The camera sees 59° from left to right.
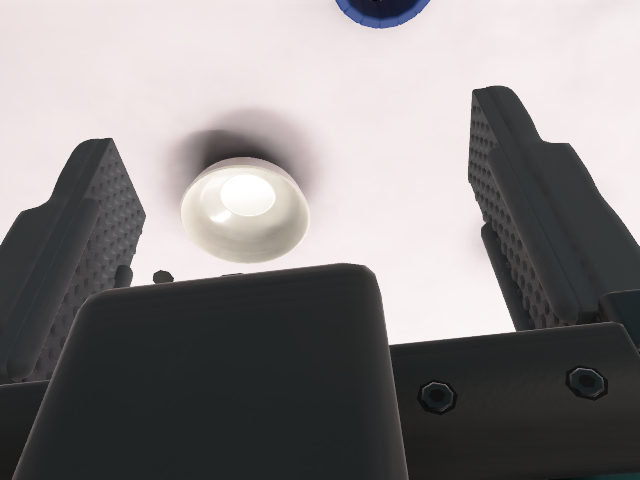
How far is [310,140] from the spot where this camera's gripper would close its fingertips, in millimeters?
277

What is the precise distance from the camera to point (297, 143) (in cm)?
43.0

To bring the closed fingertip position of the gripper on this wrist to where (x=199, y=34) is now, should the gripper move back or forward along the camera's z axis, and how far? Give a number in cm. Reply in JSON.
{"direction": "forward", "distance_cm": 21.3}

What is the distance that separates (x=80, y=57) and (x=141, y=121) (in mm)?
58

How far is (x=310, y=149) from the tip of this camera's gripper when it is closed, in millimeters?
281

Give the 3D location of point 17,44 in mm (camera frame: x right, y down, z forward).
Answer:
(-199, -129, 369)

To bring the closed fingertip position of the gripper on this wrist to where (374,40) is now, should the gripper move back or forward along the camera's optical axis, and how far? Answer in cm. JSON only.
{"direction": "forward", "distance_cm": 22.0}

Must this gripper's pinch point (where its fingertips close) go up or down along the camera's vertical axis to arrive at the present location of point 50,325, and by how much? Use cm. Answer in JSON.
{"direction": "down", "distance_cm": 3.9}

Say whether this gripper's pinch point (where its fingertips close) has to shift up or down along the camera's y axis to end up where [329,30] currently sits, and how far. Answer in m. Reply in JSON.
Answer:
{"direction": "up", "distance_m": 0.115}

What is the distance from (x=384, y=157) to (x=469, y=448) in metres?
0.39

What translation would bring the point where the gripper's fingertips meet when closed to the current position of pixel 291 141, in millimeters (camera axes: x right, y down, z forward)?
(-15, -52, 272)

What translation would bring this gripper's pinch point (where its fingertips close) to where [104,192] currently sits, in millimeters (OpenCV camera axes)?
(-47, 11, -16)

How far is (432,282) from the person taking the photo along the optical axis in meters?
0.54

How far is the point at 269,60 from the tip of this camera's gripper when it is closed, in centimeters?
24.9

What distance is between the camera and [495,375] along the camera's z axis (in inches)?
2.74

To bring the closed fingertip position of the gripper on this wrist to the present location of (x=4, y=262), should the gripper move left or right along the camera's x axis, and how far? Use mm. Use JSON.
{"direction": "left", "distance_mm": 58}

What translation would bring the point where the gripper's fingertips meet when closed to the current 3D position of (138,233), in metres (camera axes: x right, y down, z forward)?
(-0.045, 0.021, 0.003)

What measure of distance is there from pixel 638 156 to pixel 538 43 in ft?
0.47

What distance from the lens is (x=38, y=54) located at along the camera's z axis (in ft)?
1.23

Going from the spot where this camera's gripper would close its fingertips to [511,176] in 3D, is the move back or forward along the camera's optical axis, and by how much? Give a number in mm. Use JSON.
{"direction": "back", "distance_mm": 41}
